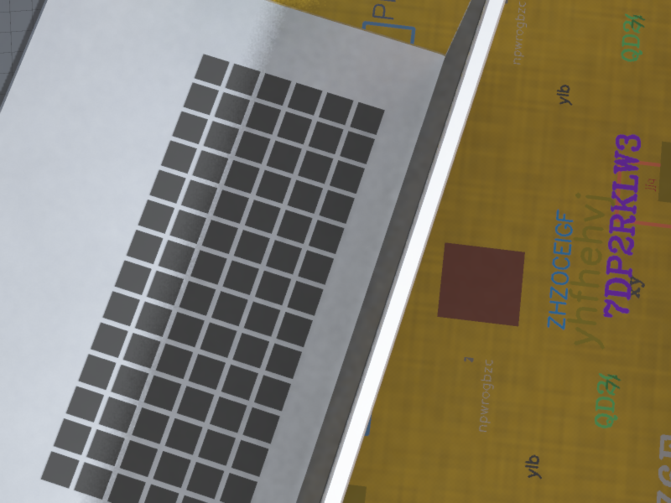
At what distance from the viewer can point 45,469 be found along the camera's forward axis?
35.58 inches

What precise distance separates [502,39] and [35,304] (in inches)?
12.46

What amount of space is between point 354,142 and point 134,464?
22.2 cm

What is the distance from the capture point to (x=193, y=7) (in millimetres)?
990

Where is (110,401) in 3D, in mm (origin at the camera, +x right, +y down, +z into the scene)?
(-123, 82, 916)

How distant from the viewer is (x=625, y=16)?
1008 millimetres

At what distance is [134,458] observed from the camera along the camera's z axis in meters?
0.907

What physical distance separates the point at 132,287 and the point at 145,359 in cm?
4.2

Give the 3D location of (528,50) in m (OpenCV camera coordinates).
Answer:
(0.115, -0.120, 1.000)

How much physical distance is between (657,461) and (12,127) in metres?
0.411

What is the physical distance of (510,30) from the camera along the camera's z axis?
100.4 centimetres

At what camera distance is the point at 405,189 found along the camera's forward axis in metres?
0.891

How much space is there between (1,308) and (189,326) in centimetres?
10.5

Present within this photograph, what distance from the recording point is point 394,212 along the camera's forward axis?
3.033ft

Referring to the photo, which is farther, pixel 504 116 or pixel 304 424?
pixel 504 116

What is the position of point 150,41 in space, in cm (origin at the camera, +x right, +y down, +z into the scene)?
(-10.8, -12.3, 98.2)

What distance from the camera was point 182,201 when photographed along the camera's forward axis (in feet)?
3.126

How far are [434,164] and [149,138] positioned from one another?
0.277 metres

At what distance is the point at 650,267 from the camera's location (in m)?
0.961
